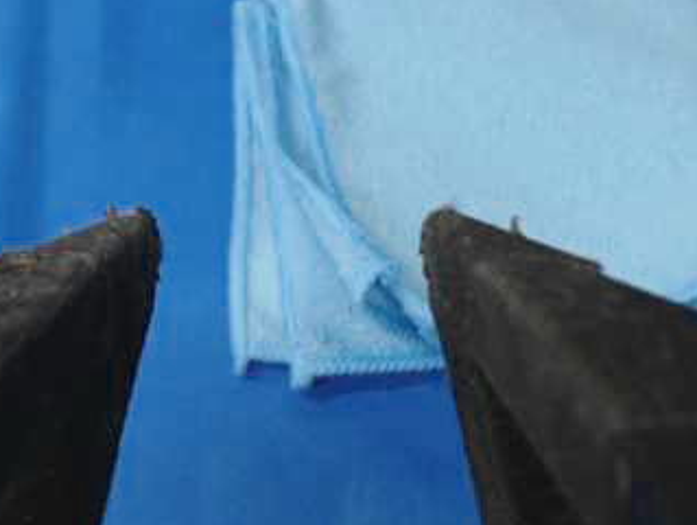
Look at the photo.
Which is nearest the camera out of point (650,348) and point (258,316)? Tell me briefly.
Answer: Point (650,348) is nearer the lens.
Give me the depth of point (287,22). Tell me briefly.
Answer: Point (287,22) sits about 43.0cm away.
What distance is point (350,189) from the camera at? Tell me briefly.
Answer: Roughly 39.8cm from the viewpoint.
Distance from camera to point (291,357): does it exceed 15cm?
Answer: yep
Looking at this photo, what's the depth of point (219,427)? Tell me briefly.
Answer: I'd say 36.7cm.
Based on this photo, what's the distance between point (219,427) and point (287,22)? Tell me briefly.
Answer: Somewhere around 13.2cm.
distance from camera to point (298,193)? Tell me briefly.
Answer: Roughly 38.7cm.
